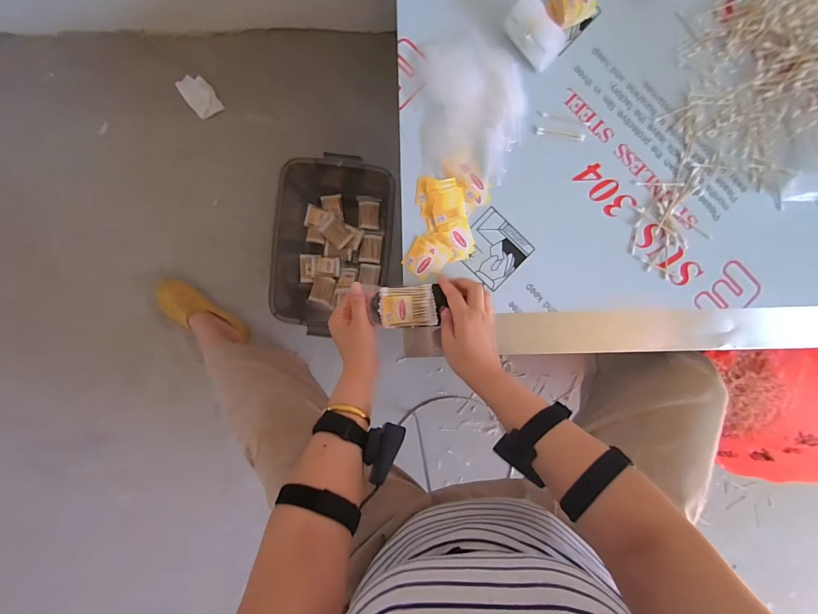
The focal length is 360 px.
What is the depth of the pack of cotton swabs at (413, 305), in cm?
52.5
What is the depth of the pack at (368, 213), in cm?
96.0
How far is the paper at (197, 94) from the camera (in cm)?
94.4
